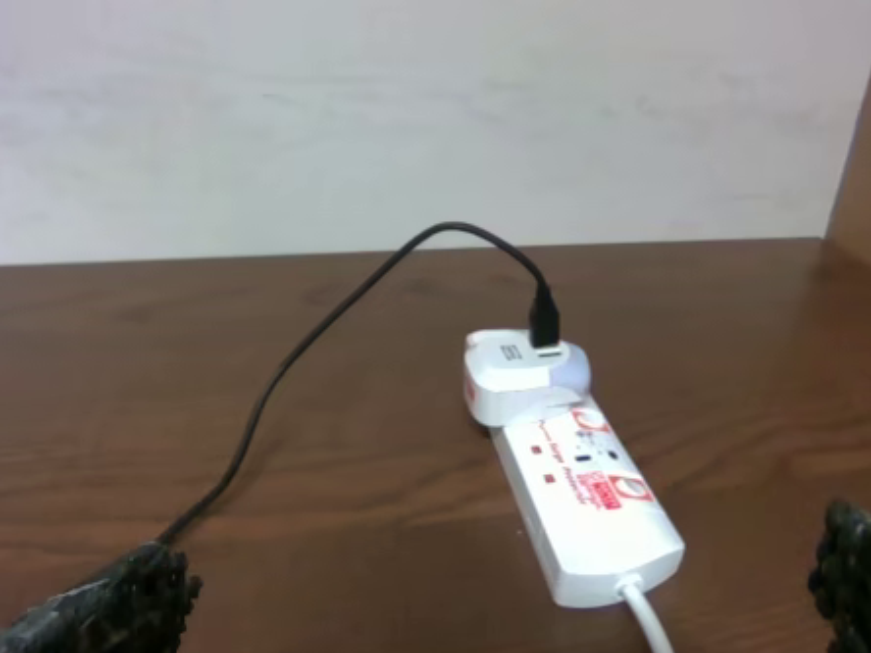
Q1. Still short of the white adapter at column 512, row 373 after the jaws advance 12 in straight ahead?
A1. No

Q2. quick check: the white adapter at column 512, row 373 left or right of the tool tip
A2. right

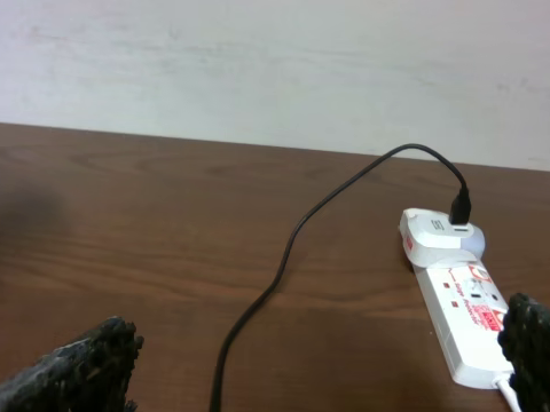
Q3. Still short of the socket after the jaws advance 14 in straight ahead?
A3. No

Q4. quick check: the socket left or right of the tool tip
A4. right

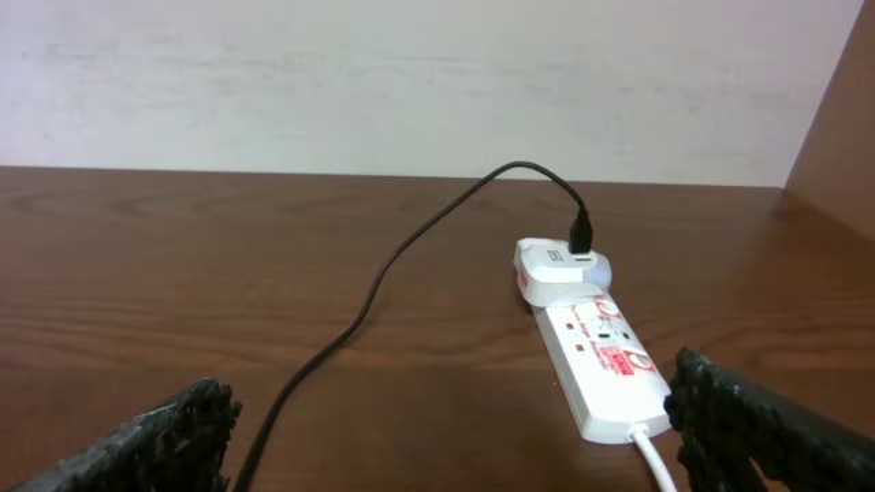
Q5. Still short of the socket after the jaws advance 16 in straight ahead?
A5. No

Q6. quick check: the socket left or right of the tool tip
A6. right

